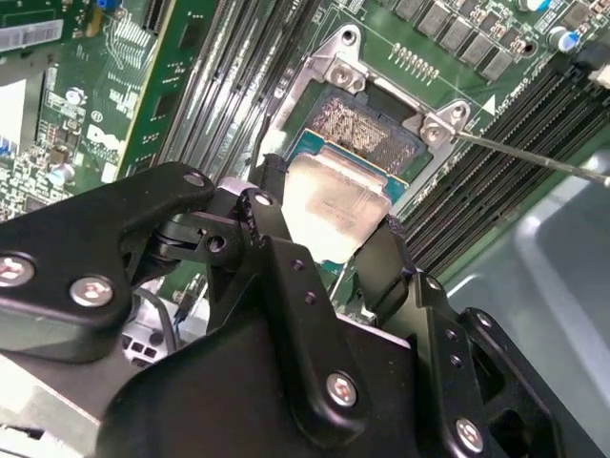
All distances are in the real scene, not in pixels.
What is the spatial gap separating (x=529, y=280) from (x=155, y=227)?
16.0 cm

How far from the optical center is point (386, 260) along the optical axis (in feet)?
0.447

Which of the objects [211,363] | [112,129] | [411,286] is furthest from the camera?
[112,129]

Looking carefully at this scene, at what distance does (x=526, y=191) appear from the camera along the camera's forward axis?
177 millimetres

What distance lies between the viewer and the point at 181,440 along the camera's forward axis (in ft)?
0.165

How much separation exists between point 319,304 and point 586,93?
5.67 inches

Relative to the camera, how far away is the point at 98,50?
0.519 feet

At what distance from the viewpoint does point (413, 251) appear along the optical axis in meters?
0.203

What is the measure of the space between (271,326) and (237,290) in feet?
0.076

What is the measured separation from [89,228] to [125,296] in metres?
0.017

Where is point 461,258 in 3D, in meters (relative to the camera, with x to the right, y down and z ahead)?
(0.086, 0.017, 0.203)

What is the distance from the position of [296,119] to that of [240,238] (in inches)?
3.21

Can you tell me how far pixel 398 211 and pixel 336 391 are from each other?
5.55 inches

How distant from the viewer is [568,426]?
0.278ft

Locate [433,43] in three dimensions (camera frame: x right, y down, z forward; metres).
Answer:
(0.051, -0.072, 0.147)

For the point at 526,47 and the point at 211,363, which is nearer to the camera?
the point at 211,363

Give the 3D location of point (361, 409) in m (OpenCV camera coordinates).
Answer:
(0.009, 0.029, 0.060)

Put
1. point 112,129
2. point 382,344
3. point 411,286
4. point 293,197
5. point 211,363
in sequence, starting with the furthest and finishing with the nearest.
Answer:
point 112,129 → point 293,197 → point 411,286 → point 382,344 → point 211,363

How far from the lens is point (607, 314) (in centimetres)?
13.5

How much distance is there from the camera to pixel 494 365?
99 millimetres

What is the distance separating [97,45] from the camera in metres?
0.157

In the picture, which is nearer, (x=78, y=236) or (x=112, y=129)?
(x=78, y=236)
